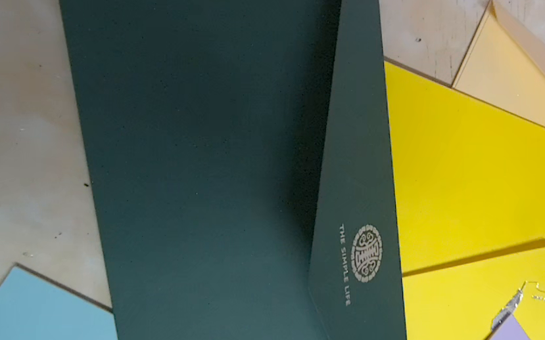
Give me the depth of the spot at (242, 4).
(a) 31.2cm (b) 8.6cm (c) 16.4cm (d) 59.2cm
c
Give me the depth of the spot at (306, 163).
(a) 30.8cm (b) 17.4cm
b
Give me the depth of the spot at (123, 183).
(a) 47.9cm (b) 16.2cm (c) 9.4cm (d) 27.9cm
b
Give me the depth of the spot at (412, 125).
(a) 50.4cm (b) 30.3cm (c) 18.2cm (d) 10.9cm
c
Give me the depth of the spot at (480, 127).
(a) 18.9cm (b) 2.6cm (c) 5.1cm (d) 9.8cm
a
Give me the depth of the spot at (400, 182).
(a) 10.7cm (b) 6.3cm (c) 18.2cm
c
